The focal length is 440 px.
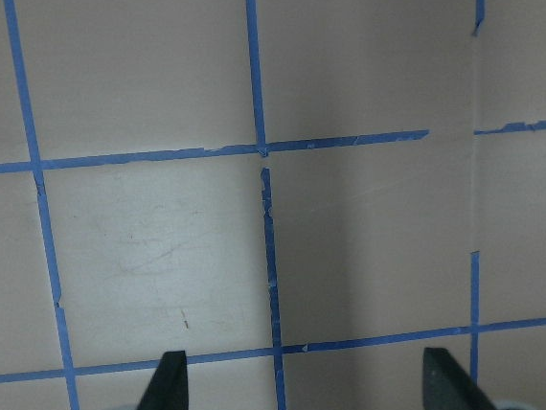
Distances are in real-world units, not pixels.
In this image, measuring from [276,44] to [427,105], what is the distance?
0.587 ft

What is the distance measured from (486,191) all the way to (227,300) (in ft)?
1.061

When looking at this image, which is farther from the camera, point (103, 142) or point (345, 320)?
point (345, 320)

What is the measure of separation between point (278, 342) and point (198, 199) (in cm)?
19.4

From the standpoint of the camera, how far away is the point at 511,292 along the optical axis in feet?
1.776

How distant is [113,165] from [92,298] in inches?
6.01

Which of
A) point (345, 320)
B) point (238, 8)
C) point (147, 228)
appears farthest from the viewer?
point (345, 320)

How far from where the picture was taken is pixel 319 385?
1.772 feet

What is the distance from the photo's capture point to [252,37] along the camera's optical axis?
46.2cm

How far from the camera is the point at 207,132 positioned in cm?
47.5

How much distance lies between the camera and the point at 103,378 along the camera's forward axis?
1.687 feet

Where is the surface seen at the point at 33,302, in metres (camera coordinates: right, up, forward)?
(-0.267, -0.108, 0.491)

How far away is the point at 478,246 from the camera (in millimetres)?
526

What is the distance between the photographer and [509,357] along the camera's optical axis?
557mm

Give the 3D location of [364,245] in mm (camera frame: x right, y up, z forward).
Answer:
(105, -47, 513)

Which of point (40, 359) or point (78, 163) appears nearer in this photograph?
point (78, 163)

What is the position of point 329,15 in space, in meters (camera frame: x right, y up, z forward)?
(0.059, 0.198, 0.465)

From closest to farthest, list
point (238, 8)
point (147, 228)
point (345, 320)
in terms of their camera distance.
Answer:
1. point (238, 8)
2. point (147, 228)
3. point (345, 320)

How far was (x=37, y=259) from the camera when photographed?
0.483 m

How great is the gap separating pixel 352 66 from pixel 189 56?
173 millimetres

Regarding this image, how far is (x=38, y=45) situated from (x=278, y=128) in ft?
0.844

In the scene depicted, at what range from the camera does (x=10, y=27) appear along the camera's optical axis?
0.439m

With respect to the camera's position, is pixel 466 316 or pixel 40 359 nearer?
pixel 40 359
